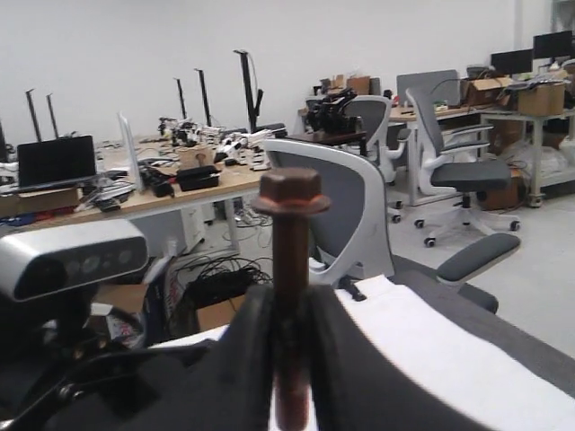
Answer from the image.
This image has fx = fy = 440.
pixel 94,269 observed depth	22.3 cm.
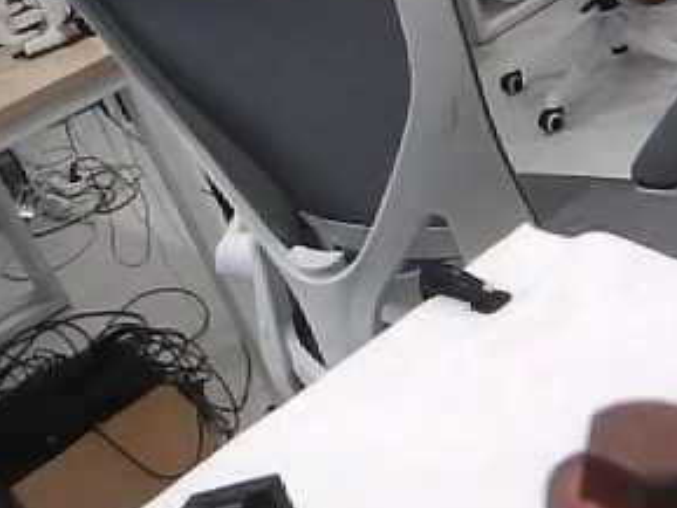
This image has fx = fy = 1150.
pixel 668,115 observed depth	106.8 cm.
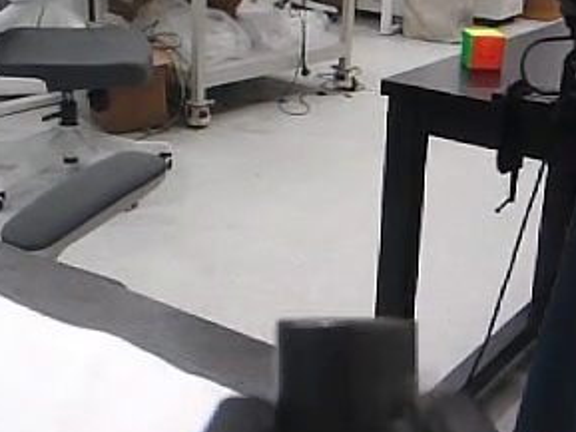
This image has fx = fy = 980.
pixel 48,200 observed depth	115.2 cm.
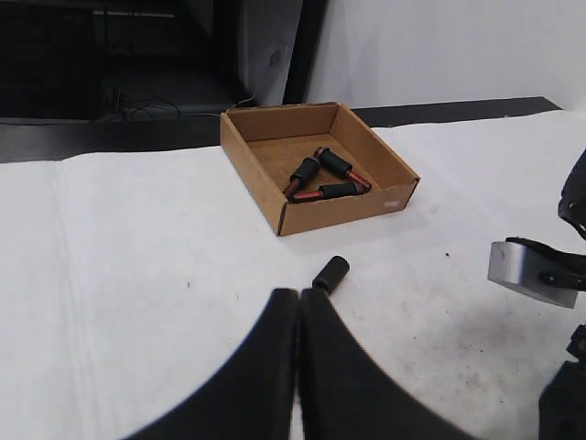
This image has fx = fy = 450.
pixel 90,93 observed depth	170.6 cm.
